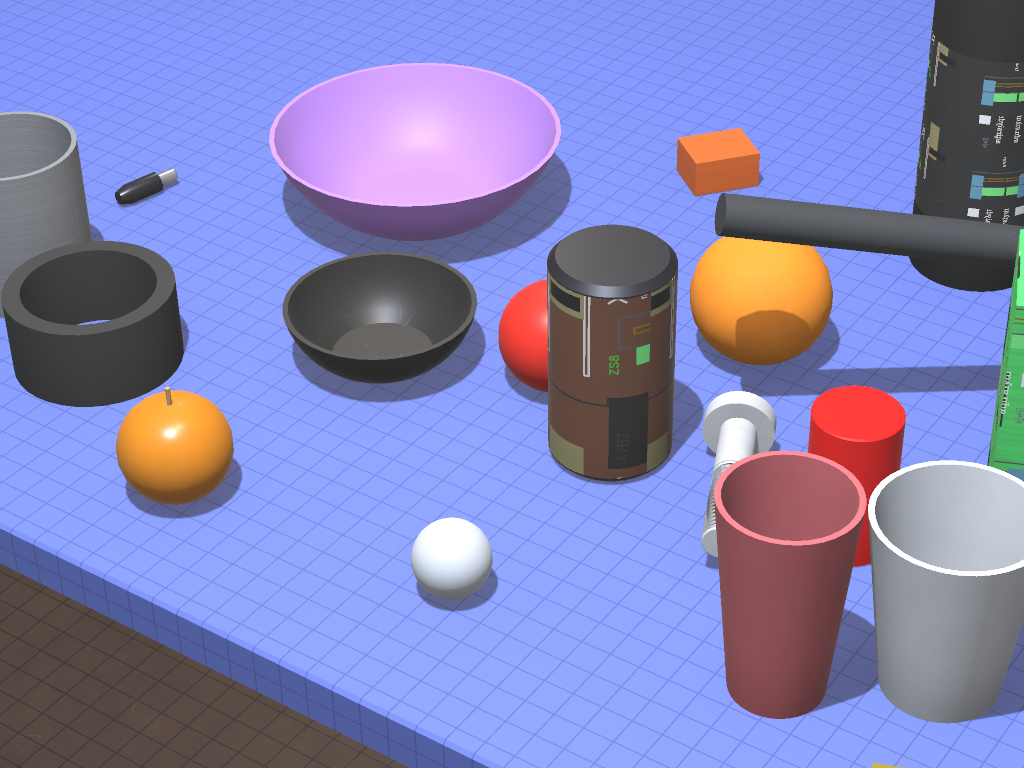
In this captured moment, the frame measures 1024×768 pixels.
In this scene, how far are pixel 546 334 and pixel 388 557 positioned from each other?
15.8 centimetres

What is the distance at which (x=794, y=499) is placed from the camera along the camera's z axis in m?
1.001

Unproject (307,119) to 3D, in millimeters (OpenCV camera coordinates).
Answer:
(-129, -167, 1396)

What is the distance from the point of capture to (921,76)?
1515mm

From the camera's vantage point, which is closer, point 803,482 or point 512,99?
point 803,482

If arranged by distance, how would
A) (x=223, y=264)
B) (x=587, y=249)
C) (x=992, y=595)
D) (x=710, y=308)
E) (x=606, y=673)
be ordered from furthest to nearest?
(x=223, y=264)
(x=710, y=308)
(x=587, y=249)
(x=606, y=673)
(x=992, y=595)

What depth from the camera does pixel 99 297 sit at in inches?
50.31

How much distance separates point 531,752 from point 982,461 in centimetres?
31.9

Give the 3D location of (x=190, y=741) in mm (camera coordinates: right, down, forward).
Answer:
(-273, 303, 1871)

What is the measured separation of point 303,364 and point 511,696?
0.295m

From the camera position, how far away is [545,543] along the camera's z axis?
1116 millimetres

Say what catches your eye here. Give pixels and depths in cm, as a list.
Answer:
- block (718, 161): 137.9 cm
- cup (938, 610): 95.9 cm

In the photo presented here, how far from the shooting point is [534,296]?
1195 millimetres

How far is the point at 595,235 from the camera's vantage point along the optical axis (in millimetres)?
1124

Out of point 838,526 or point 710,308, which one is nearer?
point 838,526

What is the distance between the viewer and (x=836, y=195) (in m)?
1.388

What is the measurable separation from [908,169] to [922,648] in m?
0.509

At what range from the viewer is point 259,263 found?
1.334 meters
